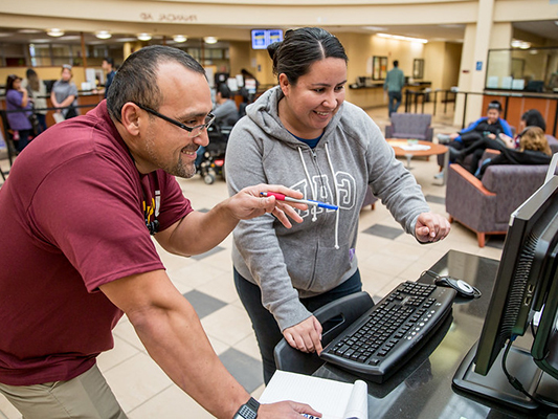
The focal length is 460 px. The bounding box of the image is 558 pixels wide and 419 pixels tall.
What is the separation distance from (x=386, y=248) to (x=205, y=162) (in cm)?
350

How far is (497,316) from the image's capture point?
84cm

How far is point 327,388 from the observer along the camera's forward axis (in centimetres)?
103

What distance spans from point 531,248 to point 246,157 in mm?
813

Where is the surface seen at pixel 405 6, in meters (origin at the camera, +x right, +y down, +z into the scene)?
(3.22, -5.16, 11.62)

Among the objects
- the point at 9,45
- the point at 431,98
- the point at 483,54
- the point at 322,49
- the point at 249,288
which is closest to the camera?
the point at 322,49

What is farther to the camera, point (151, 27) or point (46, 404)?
point (151, 27)

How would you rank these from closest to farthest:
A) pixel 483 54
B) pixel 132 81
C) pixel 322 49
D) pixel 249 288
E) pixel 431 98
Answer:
pixel 132 81 < pixel 322 49 < pixel 249 288 < pixel 483 54 < pixel 431 98

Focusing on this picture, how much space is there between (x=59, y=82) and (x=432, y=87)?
52.3ft

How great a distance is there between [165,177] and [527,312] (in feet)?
3.04

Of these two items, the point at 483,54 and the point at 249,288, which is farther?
the point at 483,54

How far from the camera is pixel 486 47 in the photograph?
1095 cm

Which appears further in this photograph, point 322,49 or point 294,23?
point 294,23

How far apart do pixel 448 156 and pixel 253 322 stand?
16.6ft

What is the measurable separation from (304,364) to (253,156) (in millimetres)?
613

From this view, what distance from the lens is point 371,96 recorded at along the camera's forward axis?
17.0m

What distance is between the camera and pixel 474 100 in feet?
37.0

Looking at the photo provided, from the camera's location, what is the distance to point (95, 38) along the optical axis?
16.6 metres

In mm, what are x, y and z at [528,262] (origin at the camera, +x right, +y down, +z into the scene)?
(444, 94, 812)

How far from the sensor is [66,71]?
8271mm

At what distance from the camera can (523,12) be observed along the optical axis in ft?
34.0

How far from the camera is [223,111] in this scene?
636cm

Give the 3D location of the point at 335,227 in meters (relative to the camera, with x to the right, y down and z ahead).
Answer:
(0.18, 0.06, 1.46)
